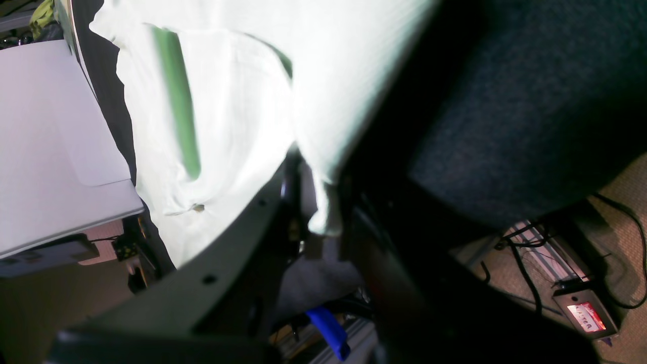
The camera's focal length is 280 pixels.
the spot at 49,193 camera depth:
25.2 in.
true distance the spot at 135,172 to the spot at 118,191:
6.2 in.
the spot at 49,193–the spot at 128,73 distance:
20.7 in.
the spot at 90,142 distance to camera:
28.5 in.
